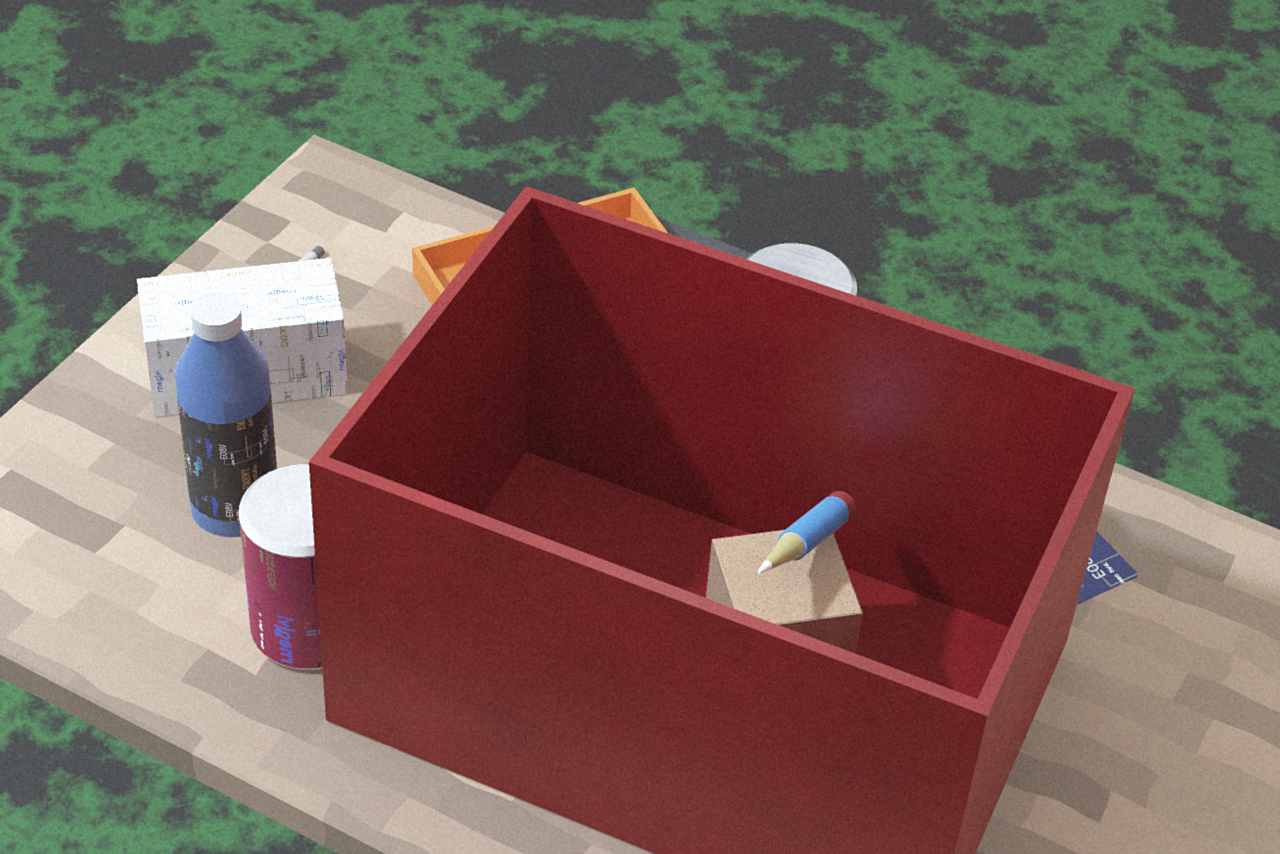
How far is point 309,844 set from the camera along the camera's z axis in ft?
7.181

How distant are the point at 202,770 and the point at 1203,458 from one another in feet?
4.809

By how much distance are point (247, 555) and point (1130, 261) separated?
1.645 metres

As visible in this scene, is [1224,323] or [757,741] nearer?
[757,741]

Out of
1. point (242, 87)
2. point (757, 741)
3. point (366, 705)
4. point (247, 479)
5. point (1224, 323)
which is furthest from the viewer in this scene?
point (242, 87)

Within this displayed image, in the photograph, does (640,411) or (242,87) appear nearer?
(640,411)

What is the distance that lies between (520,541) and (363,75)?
184.5 centimetres

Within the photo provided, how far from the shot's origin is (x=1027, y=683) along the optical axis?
1338 millimetres

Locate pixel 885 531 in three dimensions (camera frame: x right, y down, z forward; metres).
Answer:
(0.153, 0.065, 1.503)

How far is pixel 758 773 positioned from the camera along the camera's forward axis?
4.236ft

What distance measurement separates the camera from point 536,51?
120.39 inches

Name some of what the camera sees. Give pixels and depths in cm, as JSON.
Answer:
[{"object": "box", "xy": [272, 318], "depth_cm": 158.3}]

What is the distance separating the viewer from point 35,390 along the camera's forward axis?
1.624 metres

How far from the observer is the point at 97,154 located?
2.870m

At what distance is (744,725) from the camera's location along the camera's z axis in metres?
1.270

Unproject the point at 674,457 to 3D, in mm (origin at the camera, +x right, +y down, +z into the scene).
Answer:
(22, 19, 1542)

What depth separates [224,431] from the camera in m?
1.472

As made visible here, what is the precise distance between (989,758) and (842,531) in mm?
277
